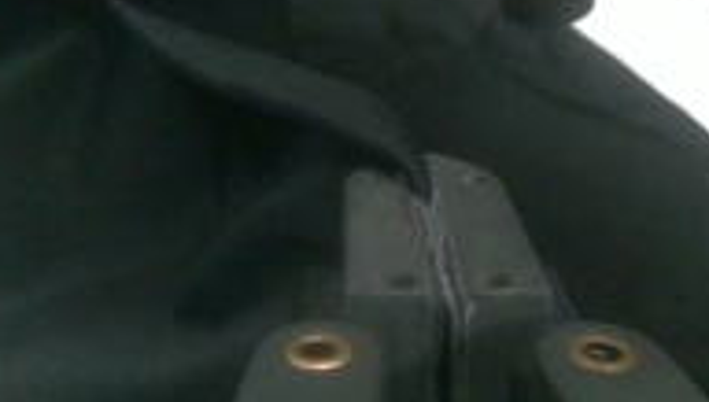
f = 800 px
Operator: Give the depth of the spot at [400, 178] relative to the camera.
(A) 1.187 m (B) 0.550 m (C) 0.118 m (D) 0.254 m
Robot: C
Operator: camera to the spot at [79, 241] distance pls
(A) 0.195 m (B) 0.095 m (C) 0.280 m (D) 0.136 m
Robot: A
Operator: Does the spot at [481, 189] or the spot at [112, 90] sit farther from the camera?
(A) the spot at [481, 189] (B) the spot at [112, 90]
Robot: B
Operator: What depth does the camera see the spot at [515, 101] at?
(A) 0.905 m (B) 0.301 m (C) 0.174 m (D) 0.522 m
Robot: B
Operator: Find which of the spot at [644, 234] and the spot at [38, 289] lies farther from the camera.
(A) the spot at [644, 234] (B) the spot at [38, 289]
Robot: A
